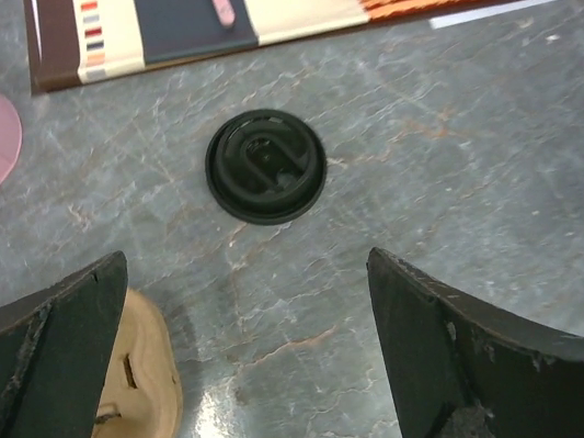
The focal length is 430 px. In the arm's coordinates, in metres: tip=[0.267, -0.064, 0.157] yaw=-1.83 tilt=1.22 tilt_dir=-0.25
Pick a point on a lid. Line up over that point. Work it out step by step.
Lid: pixel (265, 157)
Spot straight below the gripper: (257, 310)
Error right in the image ≈ 0.008 m
Error up in the image ≈ 0.103 m
Image right, in the arm's axes = (cos(yaw), sin(yaw)) = (cos(-1.83), sin(-1.83)) = (-0.256, -0.967)
Image up, in the arm's axes = (-sin(yaw), cos(yaw)) = (0.967, -0.256)
Move = error right × image right + error up × image up = 0.008 × (-0.256, -0.967) + 0.103 × (0.967, -0.256) = (0.098, -0.034) m
Target = tip + move = (0.267, -0.064) + (0.098, -0.034) = (0.365, -0.098) m
Distance to move = √(0.098² + (-0.034)²) = 0.104 m
Lined up before the move (within 0.02 m)? 0.104 ≥ 0.02, so no
